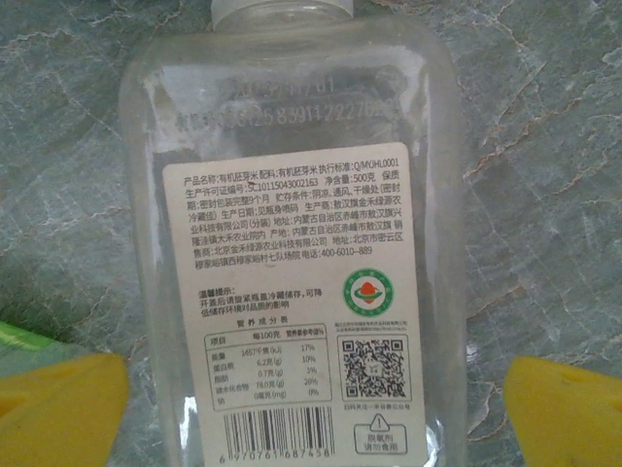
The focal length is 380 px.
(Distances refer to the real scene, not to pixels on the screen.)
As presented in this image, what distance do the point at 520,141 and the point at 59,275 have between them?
188mm

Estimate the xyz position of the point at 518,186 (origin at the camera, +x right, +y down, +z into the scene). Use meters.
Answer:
(0.077, -0.017, 0.142)

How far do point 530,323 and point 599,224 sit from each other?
46 millimetres

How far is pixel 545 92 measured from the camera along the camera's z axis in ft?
0.45

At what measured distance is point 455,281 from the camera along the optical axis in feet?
0.48

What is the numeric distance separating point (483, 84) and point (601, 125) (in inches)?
1.82

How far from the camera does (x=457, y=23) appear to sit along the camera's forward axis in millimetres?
136

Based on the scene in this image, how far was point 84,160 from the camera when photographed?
147 mm

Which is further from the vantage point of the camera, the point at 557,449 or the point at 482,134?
the point at 482,134

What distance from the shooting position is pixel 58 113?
0.476ft

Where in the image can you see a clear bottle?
(292, 243)

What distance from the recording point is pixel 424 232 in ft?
0.47

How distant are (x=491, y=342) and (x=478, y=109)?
3.56 inches

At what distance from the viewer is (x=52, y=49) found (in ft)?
0.47

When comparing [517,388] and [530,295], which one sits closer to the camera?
[517,388]

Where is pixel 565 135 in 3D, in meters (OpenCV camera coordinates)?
(0.093, -0.035, 0.139)

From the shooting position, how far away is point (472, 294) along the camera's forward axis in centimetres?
14.8
